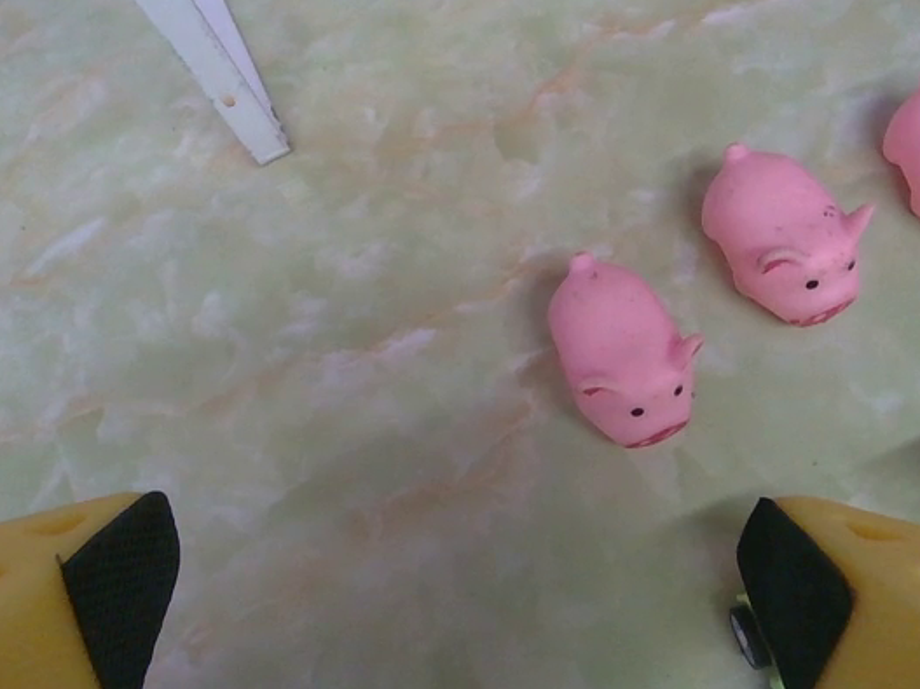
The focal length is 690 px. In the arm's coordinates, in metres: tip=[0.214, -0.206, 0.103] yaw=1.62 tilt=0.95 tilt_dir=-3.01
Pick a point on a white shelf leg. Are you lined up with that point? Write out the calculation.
White shelf leg: at (177, 6)
Where the gripper would land if lowered straight down: (502, 535)
Gap right in the picture: about -0.073 m
Gap up in the picture: about 0.116 m
Picture right, in the arm's axes = (cos(yaw), sin(yaw)) = (cos(1.62), sin(1.62)) = (-0.049, 0.999)
Picture up, in the arm's axes = (-sin(yaw), cos(yaw)) = (-0.999, -0.049)
Move = gap right * picture right + gap up * picture up = -0.073 * (-0.049, 0.999) + 0.116 * (-0.999, -0.049) = (-0.112, -0.079) m
Target = tip + move = (0.214, -0.206) + (-0.112, -0.079) = (0.102, -0.285) m
Distance to move = sqrt((-0.112)^2 + (-0.079)^2) = 0.137 m
Lined up (within 0.02 m)? 0.137 >= 0.02, so no
